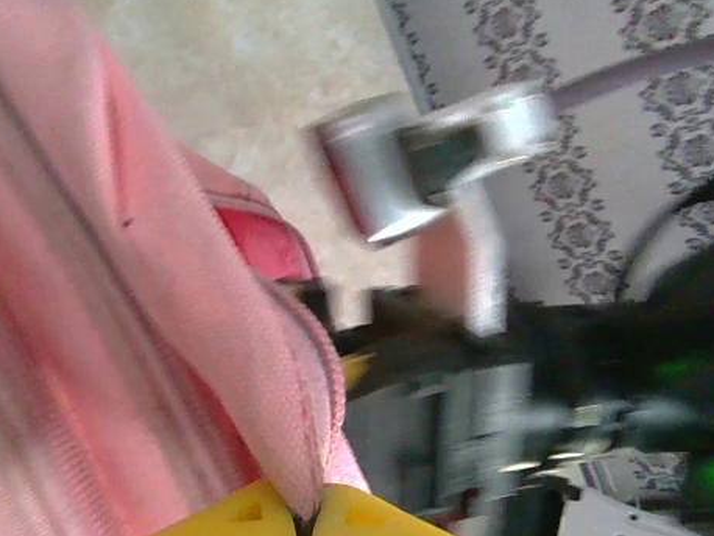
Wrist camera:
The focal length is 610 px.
For this image, is pixel (x=158, y=203) less than 0.06 meters away from the camera?
a) Yes
b) No
Answer: b
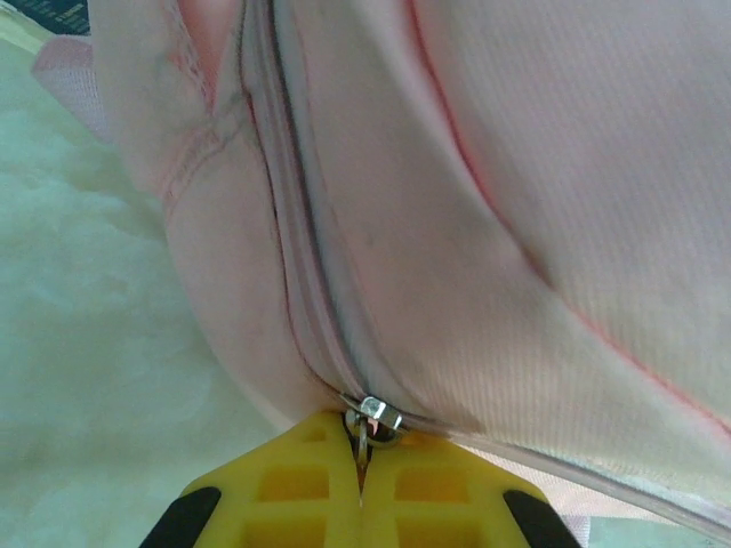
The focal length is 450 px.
For this image, is pixel (x=472, y=363) less than 0.042 meters away from the camera?
a) No
b) Yes
Answer: a
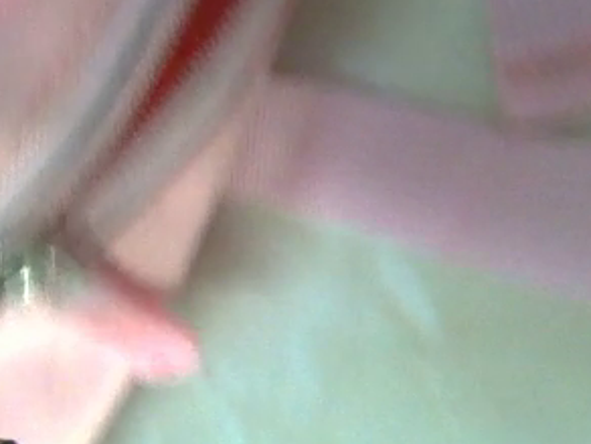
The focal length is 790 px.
For this image, is pixel (x=466, y=313) less than 0.1 meters away from the camera?
a) Yes
b) No
Answer: b
